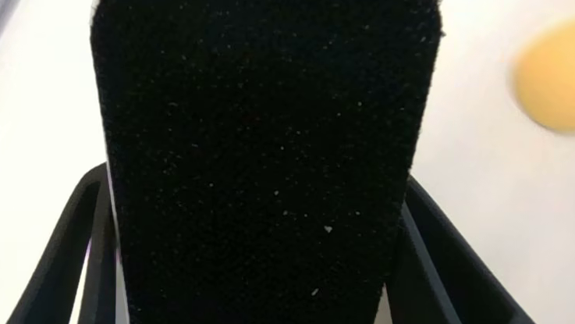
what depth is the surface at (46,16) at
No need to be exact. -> approx. 26cm
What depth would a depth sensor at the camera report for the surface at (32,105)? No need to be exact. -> approx. 26cm
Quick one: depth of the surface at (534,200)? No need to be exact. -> approx. 24cm
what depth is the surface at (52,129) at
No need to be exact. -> approx. 25cm
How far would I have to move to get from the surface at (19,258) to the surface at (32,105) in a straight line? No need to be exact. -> approx. 8cm
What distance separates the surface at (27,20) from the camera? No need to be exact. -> approx. 26cm
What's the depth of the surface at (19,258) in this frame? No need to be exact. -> approx. 25cm
